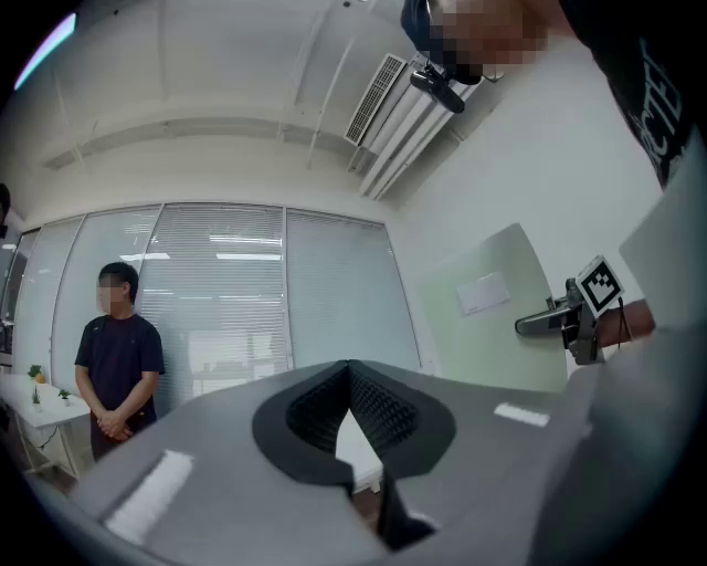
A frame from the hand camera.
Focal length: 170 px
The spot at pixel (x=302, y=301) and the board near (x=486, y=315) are 140 cm apart.
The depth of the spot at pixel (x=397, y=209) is 205 cm.
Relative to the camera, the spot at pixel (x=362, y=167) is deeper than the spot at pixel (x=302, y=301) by 85 cm.
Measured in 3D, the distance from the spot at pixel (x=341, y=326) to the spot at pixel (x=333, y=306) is 16 cm.
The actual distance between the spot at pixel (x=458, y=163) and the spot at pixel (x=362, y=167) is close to 119 cm.
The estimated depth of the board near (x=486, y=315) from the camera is 109 cm.
